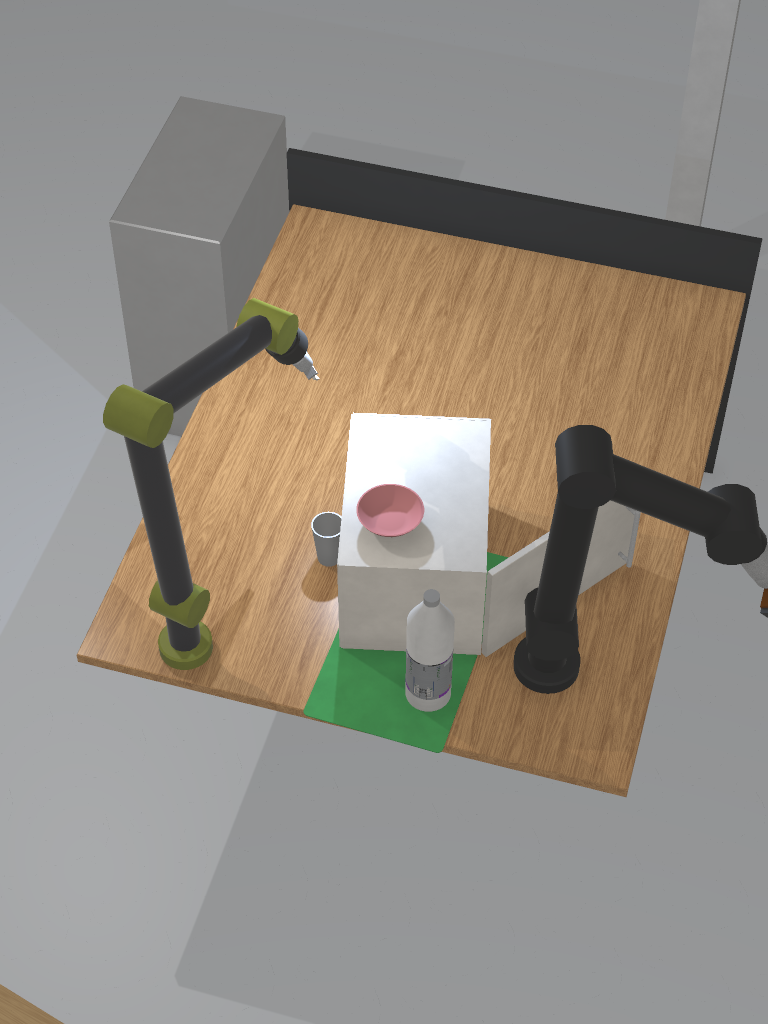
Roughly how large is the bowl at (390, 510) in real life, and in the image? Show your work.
Physical size ≈ 12.6 cm
Edges: (356, 510), (423, 510)
Apparent size = 423 − 356 = 67 px
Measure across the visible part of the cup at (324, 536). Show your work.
Physical size ≈ 11.1 cm
Edges: (322, 564), (327, 512)
Apparent size = √((327 − 322)² + (564 − 512)²) = 52 px
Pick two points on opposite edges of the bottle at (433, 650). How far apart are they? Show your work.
Physical size ≈ 8.5 cm
Edges: (406, 649), (452, 651)
Apparent size = √((452 − 406)² + (651 − 649)²) = 46 px
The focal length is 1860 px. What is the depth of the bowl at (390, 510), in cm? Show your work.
Depth = focal length × physical size ÷ apparent size = 1860 × 12.6 ÷ 67 = 349.8 cm
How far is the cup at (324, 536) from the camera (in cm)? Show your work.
Depth = focal length × physical size ÷ apparent size = 1860 × 11.1 ÷ 52 = 397.0 cm
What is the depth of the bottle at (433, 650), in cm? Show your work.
Depth = focal length × physical size ÷ apparent size = 1860 × 8.5 ÷ 46 = 343.7 cm
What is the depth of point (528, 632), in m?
3.496
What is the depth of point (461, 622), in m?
3.579
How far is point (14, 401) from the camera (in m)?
4.955
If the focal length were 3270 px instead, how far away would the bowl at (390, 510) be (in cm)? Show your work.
Depth = focal length × physical size ÷ apparent size = 3270 × 12.6 ÷ 67 = 615.0 cm
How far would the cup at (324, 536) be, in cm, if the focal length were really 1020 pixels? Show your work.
Depth = focal length × physical size ÷ apparent size = 1020 × 11.1 ÷ 52 = 217.7 cm
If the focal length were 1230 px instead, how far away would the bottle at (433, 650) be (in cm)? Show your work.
Depth = focal length × physical size ÷ apparent size = 1230 × 8.5 ÷ 46 = 227.3 cm
